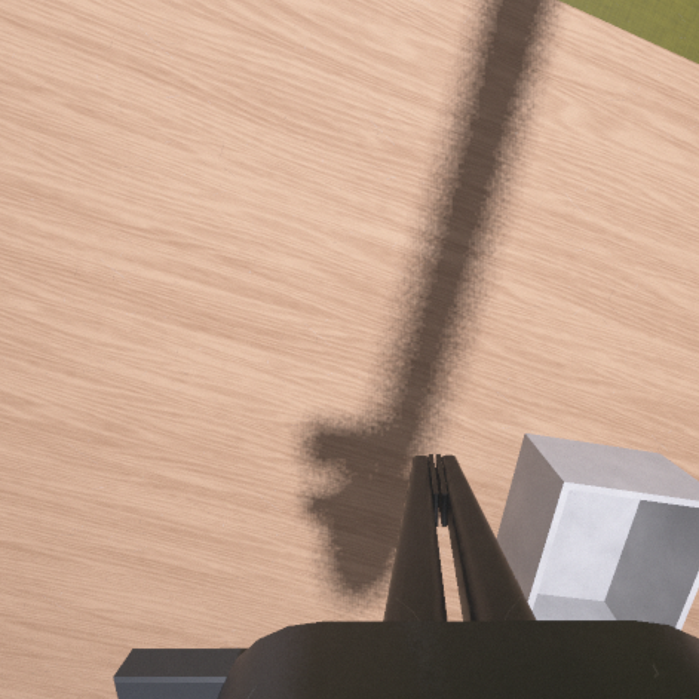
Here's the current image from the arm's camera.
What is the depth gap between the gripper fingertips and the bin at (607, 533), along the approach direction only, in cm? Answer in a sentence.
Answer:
The approach-axis offset between the TCP and the bin is 20.9 cm.
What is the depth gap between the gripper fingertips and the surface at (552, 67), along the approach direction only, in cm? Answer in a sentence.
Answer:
The approach-axis offset between the TCP and the surface at (552, 67) is 20.3 cm.
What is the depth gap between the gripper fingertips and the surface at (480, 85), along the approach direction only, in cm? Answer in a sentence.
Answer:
The approach-axis offset between the TCP and the surface at (480, 85) is 20.0 cm.
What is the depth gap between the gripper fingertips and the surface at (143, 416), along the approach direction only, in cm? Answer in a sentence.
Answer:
The approach-axis offset between the TCP and the surface at (143, 416) is 18.8 cm.
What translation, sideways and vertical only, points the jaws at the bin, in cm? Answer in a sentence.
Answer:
The planar move that aligns the end effector with the bin is 17.4 cm right and 17.0 cm down.
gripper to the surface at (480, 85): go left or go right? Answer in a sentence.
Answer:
In this image, the surface at (480, 85) sits on the gripper's right.
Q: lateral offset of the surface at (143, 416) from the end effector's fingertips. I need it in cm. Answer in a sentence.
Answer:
The side offset from the fingertips to the surface at (143, 416) works out to 21.9 cm left.
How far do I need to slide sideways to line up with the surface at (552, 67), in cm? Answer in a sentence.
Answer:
The lateral move that lines the hand up with the surface at (552, 67) is 9.1 cm right.
